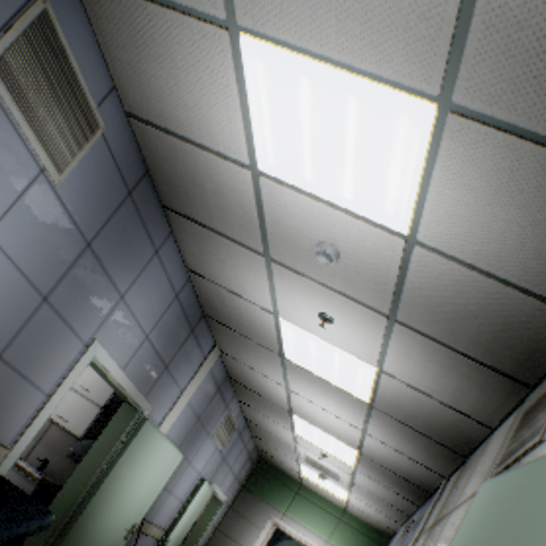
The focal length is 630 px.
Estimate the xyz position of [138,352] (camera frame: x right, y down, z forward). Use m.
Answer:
(-1.27, 0.76, 5.75)

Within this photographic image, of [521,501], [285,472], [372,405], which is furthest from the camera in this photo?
[285,472]

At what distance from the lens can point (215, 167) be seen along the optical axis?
402 centimetres

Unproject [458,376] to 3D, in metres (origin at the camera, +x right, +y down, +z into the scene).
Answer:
(1.30, 0.75, 4.49)

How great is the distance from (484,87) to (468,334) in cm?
190

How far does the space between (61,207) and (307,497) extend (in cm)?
995

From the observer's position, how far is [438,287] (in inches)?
146

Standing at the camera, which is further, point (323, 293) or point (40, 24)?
point (323, 293)

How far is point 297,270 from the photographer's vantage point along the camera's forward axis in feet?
14.9

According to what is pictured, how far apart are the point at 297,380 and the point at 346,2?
15.7 ft

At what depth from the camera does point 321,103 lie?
2994 millimetres

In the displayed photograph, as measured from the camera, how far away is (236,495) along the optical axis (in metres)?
12.4

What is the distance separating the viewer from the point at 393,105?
276cm

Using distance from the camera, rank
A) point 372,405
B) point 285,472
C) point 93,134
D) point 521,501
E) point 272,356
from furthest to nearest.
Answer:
1. point 285,472
2. point 272,356
3. point 372,405
4. point 93,134
5. point 521,501

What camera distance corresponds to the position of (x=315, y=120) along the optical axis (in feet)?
10.2

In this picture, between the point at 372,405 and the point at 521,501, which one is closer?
the point at 521,501

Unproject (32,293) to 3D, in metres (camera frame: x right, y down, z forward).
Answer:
(-1.59, 0.15, 4.02)

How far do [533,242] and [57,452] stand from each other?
573 centimetres

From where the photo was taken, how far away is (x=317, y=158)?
335 cm

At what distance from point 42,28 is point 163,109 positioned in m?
0.80

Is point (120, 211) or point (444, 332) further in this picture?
point (120, 211)

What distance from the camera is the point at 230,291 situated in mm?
5703

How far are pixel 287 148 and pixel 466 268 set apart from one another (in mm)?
1135
